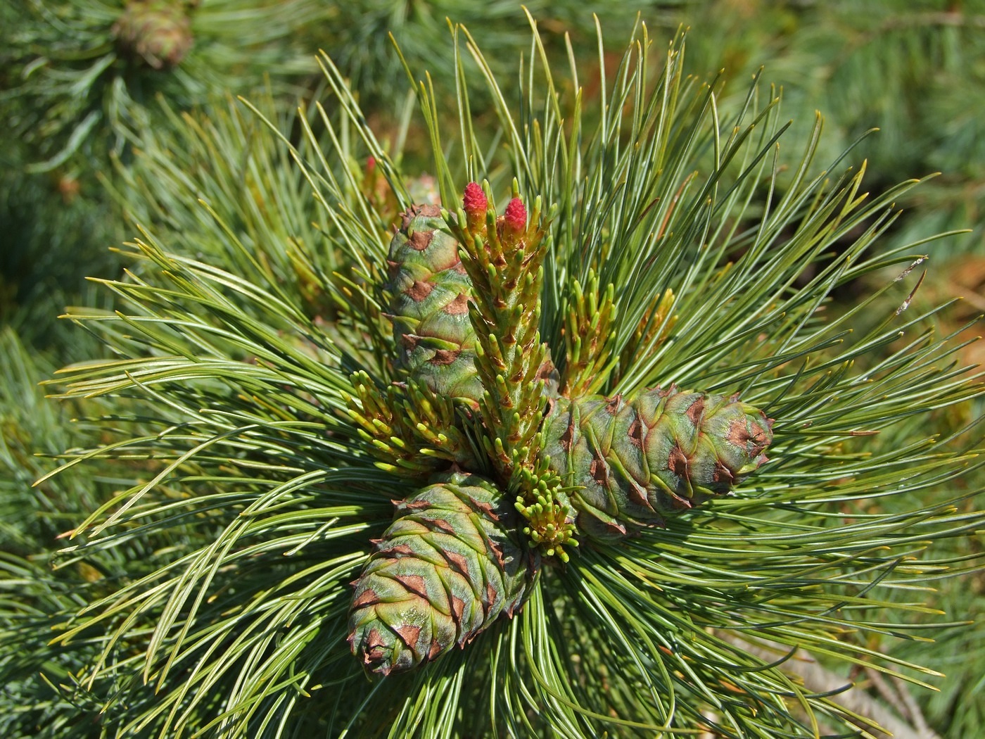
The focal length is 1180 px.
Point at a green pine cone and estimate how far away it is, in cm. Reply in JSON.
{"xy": [651, 455], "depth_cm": 46.8}
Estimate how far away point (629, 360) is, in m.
0.566
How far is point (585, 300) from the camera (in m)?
0.533
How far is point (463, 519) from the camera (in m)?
0.483
